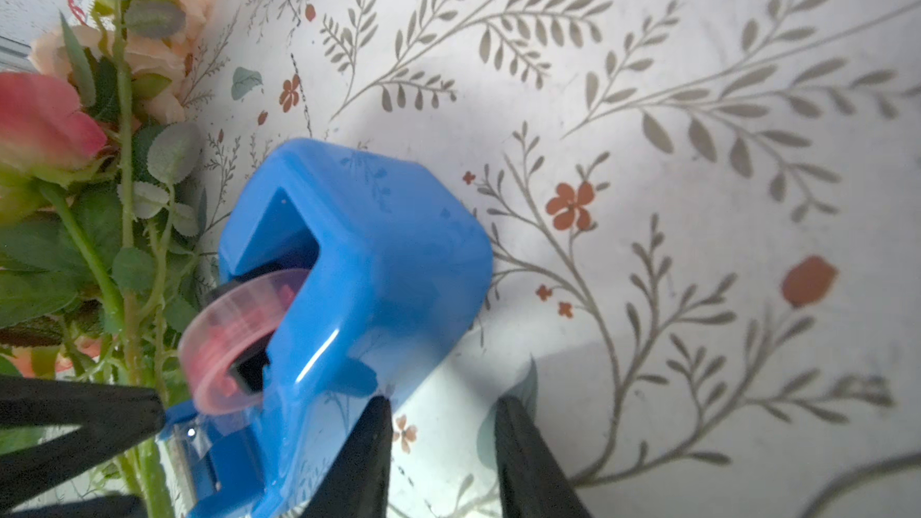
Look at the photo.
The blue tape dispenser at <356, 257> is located 0.05 m from the end effector's fingertips.
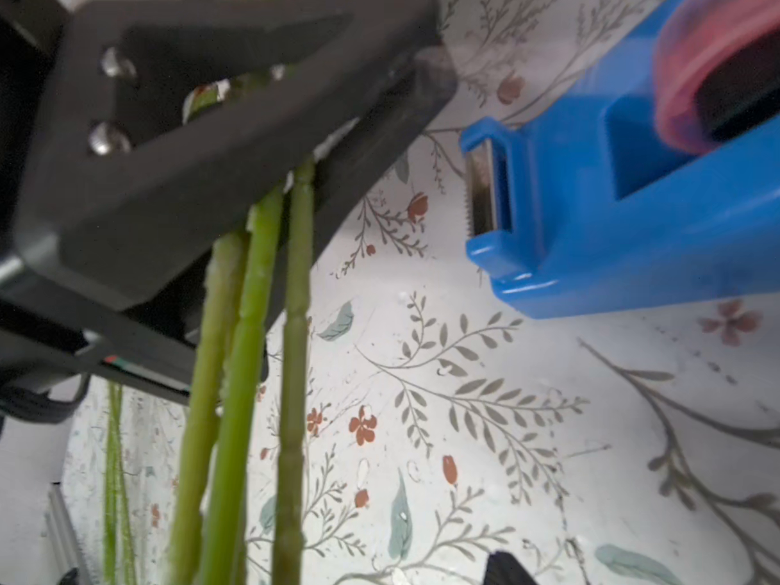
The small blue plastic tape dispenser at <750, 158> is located 0.11 m from the end effector's fingertips.
